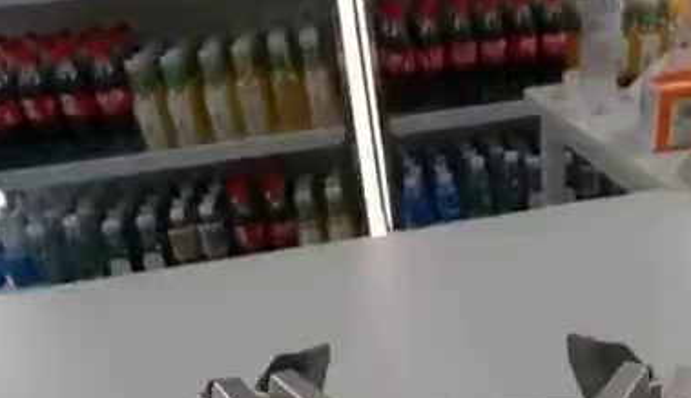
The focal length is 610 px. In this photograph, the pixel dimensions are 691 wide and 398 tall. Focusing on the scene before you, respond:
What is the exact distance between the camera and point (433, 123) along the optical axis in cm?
134.8

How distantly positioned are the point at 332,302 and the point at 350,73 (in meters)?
0.761

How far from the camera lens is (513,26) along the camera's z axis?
131.3 cm

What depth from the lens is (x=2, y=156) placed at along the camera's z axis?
1.391m

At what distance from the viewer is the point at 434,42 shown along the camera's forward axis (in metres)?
1.325

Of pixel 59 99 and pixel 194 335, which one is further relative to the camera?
pixel 59 99

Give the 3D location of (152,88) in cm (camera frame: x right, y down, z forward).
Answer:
(-39.9, -23.0, 135.5)

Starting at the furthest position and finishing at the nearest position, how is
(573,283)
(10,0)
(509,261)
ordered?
1. (10,0)
2. (509,261)
3. (573,283)

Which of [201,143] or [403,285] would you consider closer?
[403,285]

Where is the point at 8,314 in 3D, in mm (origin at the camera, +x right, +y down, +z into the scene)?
(-313, 110, 611)

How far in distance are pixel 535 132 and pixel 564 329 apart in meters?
1.197

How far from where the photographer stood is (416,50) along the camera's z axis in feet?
4.377

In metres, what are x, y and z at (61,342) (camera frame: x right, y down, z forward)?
(-0.240, 0.123, 0.549)

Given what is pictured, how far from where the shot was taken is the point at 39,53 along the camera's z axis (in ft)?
4.530

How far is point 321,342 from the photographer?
48.3cm

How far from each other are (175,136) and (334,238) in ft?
1.348

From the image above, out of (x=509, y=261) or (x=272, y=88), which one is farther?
(x=272, y=88)

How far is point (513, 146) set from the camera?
1516 millimetres

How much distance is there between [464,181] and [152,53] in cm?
74.3

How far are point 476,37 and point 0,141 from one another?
3.389 ft

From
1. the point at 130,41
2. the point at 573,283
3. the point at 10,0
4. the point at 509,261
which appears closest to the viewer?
the point at 573,283

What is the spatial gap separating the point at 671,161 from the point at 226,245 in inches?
39.60

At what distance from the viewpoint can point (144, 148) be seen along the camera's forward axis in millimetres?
1386
